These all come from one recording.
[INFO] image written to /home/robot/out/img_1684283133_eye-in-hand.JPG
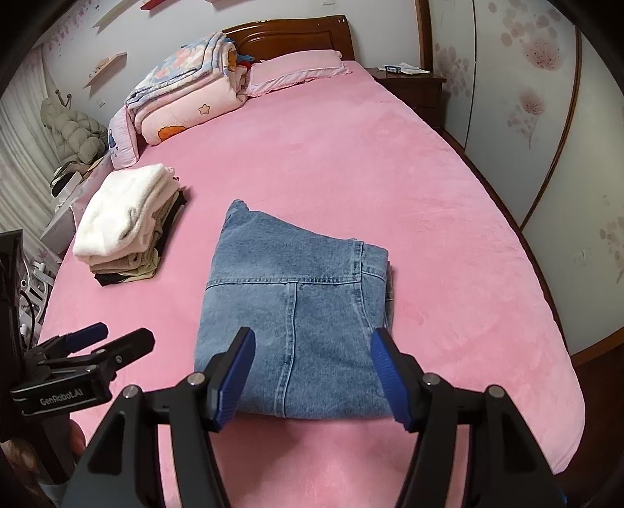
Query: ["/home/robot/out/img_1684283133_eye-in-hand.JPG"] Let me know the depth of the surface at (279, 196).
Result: 51.3 cm from the camera.
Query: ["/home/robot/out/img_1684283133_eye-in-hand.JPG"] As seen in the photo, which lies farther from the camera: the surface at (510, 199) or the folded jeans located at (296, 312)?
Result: The surface at (510, 199) is the farther one.
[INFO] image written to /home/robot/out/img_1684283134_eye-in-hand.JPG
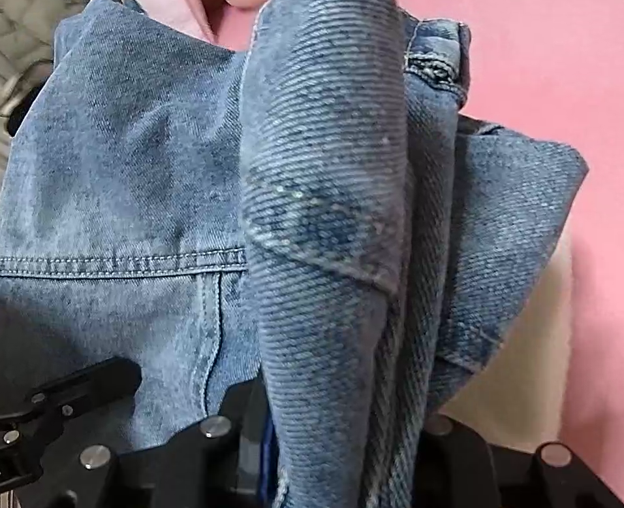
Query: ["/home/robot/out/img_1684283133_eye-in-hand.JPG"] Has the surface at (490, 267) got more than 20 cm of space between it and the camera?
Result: yep
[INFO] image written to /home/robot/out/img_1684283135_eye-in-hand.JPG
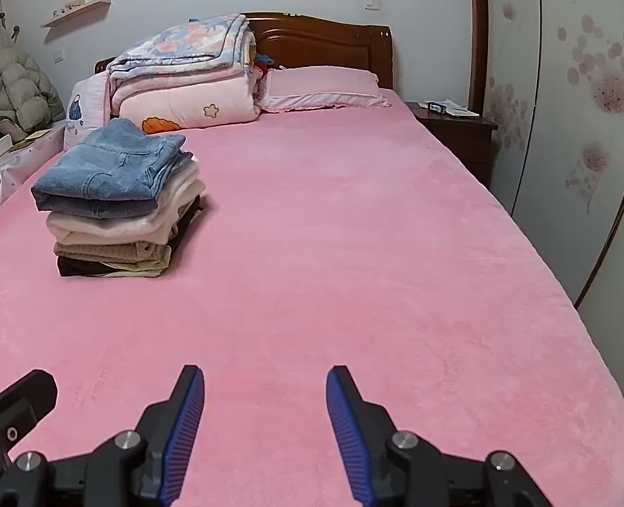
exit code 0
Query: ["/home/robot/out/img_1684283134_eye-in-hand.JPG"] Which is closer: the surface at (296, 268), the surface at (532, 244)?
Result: The closer one is the surface at (296, 268).
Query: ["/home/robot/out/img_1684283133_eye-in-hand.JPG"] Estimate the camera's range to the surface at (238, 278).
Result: The depth is 32.9 cm.
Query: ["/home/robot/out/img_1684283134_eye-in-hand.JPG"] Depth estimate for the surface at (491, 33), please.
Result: Roughly 46.0 cm from the viewpoint.
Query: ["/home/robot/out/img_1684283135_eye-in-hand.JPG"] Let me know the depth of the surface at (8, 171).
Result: The camera is 101.5 cm from the surface at (8, 171).
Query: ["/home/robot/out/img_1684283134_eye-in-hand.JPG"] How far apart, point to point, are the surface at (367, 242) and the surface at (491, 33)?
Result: approx 56.0 cm
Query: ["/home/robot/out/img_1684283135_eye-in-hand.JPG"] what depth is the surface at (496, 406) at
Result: 35.9 cm.
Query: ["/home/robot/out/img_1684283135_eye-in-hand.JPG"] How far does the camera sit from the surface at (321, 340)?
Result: The surface at (321, 340) sits about 46.0 cm away.
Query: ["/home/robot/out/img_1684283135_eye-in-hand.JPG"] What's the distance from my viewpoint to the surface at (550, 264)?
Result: I'd say 132.0 cm.
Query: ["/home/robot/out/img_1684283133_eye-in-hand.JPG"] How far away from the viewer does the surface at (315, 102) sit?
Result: The depth is 82.6 cm.
